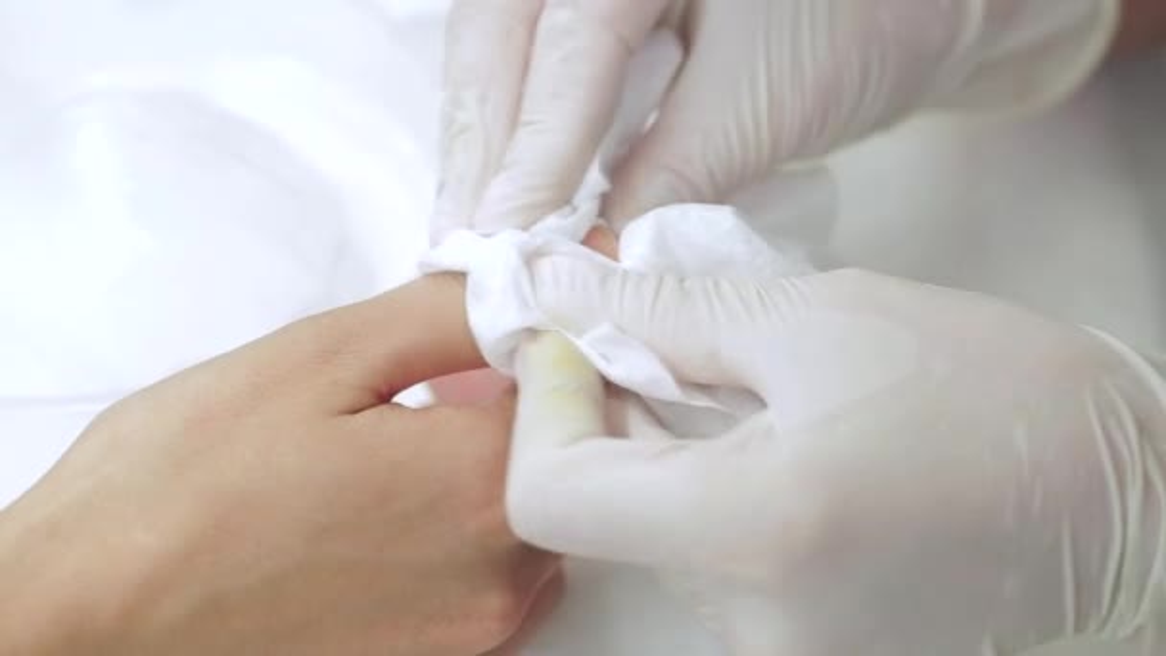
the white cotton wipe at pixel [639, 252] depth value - 13.7 inches
